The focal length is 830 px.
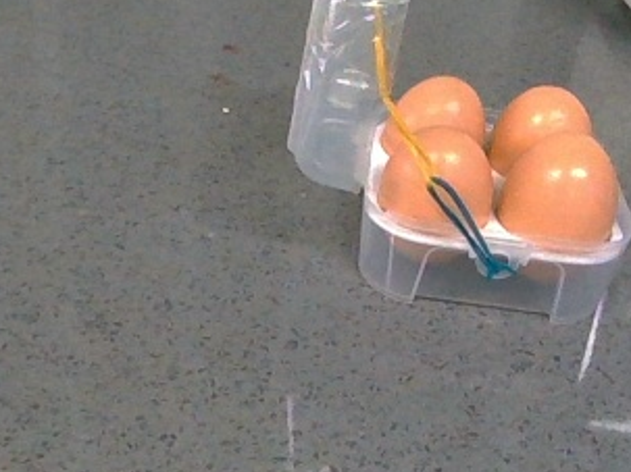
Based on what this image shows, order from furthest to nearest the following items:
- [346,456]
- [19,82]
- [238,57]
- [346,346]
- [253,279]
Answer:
[238,57]
[19,82]
[253,279]
[346,346]
[346,456]

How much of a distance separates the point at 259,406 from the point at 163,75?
259 millimetres

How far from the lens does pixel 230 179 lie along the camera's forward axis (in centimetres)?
38.6

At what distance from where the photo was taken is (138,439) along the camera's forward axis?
0.256m

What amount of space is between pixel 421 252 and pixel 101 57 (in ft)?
0.891

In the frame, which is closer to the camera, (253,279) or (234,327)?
(234,327)

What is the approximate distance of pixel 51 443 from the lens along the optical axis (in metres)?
0.251

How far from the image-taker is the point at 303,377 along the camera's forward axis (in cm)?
28.6

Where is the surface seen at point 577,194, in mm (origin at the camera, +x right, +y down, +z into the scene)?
(92, -15, 302)

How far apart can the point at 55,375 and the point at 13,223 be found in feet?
0.311

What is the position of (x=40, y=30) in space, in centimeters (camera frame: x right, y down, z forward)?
(-17.6, -13.2, 51.5)

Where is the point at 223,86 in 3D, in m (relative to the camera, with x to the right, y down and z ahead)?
(-0.052, -0.086, 0.469)

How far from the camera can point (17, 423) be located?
256 mm

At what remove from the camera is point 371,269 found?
32.6 centimetres

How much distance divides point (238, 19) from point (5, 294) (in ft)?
1.019

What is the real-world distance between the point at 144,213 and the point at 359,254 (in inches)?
3.70

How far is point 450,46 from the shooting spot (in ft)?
1.794

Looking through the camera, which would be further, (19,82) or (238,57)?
(238,57)

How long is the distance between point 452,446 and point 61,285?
154mm

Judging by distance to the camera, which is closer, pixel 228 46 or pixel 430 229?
pixel 430 229

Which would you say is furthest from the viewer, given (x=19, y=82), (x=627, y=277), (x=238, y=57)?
(x=238, y=57)

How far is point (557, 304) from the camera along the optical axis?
320 millimetres

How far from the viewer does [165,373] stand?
0.918 feet
